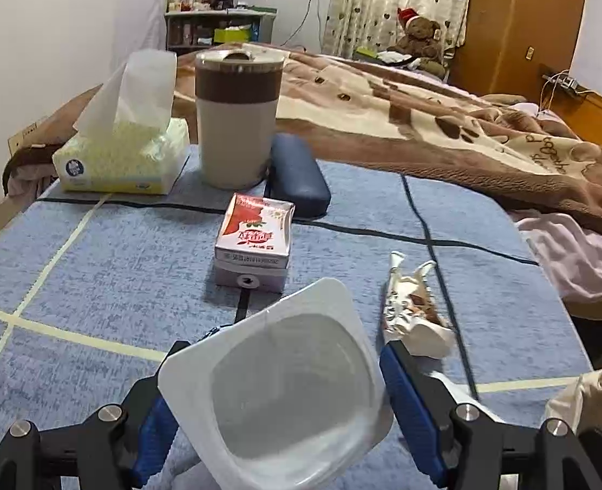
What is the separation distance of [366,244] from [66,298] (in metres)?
0.251

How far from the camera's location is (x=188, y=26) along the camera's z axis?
1.894 metres

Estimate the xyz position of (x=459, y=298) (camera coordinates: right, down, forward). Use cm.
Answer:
(13.5, 4.4, 25.7)

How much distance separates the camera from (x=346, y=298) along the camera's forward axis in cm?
10.0

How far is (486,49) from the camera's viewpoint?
1.639 meters

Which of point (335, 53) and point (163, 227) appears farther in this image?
point (335, 53)

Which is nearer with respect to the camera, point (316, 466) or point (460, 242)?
point (316, 466)

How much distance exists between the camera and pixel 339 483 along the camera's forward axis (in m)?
0.139

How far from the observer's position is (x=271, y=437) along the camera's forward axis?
0.086 meters

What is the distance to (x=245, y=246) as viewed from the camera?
21.7cm

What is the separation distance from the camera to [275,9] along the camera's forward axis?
2.106m

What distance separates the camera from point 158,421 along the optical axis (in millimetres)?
76

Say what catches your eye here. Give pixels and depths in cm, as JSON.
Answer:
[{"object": "lidded tumbler", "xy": [237, 123], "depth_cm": 29.1}, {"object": "patterned wrapper", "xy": [413, 313], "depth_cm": 20.7}, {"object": "white plastic tub", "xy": [283, 399], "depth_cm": 9.0}, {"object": "desk", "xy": [89, 269], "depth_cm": 22.2}, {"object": "tissue box", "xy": [121, 161], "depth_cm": 28.1}, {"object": "dark blue case", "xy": [297, 182], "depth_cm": 31.9}]

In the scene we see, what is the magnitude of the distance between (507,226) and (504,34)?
1.872 m

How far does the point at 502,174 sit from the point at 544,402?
0.462 metres

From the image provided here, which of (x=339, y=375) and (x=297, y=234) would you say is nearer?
(x=339, y=375)

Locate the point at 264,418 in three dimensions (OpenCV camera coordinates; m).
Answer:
(-0.010, 0.050, 0.086)

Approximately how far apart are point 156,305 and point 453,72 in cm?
273.6
